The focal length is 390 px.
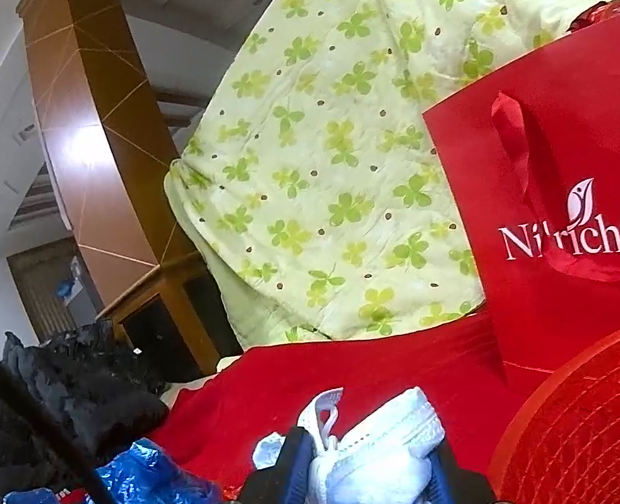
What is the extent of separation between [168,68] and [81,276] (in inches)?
97.67

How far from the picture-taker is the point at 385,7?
33.39 inches

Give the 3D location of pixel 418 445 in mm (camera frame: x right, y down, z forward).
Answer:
(29, 51, 91)

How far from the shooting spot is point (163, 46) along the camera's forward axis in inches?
105.25

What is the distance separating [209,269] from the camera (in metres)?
1.342

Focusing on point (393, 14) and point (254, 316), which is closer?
point (393, 14)

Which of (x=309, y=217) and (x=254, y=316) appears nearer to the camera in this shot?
(x=309, y=217)

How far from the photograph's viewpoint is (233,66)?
4.063 ft

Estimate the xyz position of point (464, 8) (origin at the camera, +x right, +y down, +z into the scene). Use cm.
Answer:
(25.8, -47.6, 58.2)

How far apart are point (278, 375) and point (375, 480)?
0.749 m

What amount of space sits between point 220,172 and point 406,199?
624 mm

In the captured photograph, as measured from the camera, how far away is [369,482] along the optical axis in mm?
87

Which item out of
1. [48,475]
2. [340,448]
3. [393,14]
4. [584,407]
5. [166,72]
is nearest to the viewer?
[340,448]

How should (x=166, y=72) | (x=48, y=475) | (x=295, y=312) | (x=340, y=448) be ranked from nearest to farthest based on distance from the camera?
(x=340, y=448), (x=48, y=475), (x=295, y=312), (x=166, y=72)

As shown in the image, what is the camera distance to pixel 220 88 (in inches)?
50.03

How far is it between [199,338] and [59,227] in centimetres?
418.6

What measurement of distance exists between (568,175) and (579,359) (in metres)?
0.155

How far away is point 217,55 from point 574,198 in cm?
365.9

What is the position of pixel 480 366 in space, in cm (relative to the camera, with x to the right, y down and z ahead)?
(24.0, 15.6, 49.3)

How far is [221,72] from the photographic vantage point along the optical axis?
3607 mm

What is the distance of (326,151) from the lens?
111.7 centimetres

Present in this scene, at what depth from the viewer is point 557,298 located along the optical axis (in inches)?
11.67

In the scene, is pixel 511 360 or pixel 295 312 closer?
pixel 511 360
